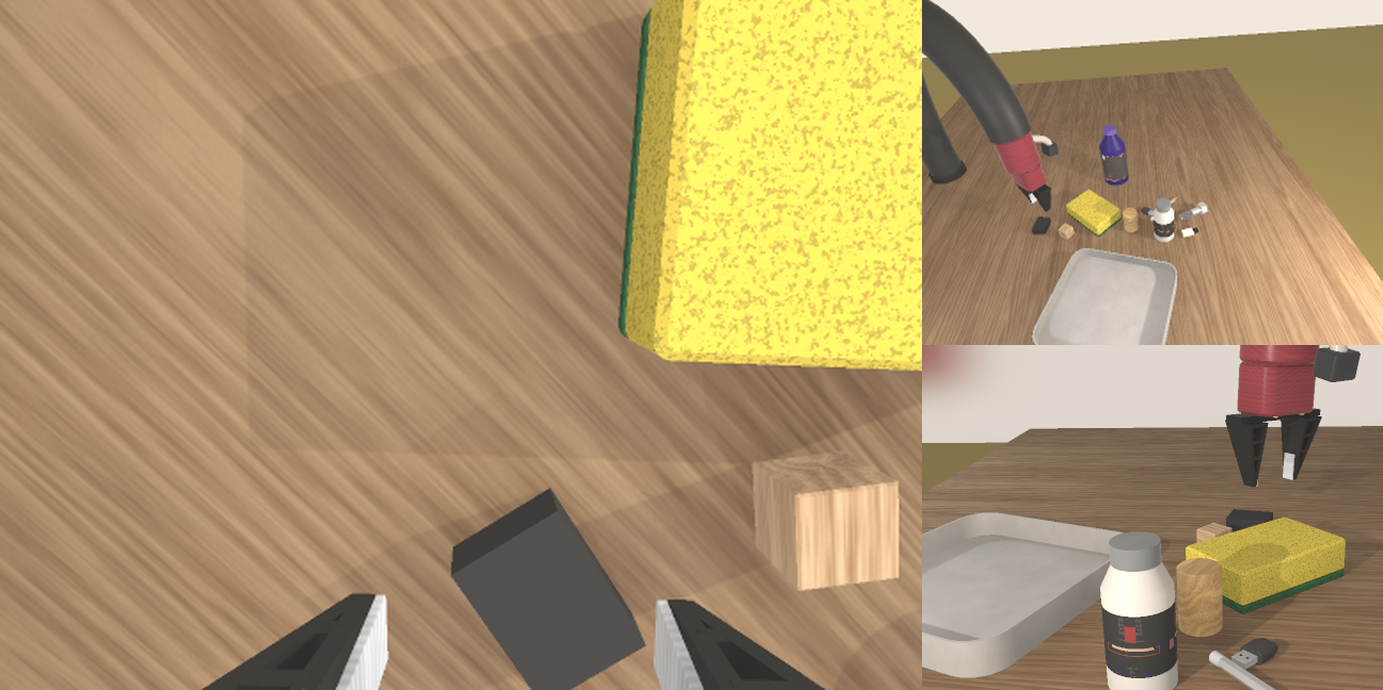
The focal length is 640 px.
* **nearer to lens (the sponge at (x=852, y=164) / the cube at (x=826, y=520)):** sponge
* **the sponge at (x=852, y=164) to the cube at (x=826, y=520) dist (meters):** 0.07
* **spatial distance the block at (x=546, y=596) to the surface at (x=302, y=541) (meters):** 0.06
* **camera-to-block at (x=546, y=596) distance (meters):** 0.14
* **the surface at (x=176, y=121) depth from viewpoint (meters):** 0.14
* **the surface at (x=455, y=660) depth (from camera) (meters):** 0.16
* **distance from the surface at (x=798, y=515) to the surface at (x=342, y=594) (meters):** 0.11
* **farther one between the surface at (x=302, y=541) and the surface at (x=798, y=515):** surface at (x=302, y=541)
